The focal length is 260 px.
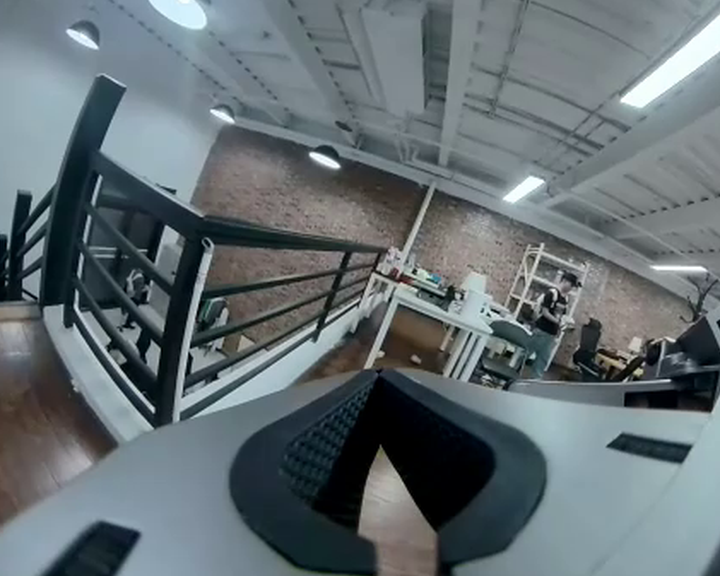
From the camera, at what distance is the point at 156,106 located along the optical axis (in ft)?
12.031

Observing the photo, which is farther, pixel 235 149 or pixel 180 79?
pixel 235 149

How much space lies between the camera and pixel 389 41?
1564 mm

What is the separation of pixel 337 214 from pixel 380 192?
1004mm

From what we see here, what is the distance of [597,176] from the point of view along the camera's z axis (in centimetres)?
213.7

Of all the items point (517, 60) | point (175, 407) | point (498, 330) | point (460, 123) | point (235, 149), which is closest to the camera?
point (175, 407)

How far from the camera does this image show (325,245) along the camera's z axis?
4.897 ft

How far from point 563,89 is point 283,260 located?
18.191ft

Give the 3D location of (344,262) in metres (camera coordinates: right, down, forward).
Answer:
(-0.124, -0.201, 2.049)

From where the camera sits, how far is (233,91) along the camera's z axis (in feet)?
15.168

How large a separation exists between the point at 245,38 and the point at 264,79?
4.324 feet

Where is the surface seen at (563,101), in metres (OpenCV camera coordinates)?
(2.012, -1.758, 1.668)

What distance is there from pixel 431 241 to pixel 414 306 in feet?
10.087

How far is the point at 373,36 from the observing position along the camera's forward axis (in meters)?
1.556

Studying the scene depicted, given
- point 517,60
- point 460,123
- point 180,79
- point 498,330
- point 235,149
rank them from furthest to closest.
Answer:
point 235,149, point 180,79, point 460,123, point 498,330, point 517,60

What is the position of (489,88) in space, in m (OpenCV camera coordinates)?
(1.380, -2.090, 2.020)

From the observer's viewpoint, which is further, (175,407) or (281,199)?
(281,199)

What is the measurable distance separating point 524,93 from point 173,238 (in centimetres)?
786.5

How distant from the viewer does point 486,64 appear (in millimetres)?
1691

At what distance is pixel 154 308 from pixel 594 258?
34.478ft

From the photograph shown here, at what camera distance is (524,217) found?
4.309 metres

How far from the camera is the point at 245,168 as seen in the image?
5538 mm

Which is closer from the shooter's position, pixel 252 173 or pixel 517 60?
pixel 517 60
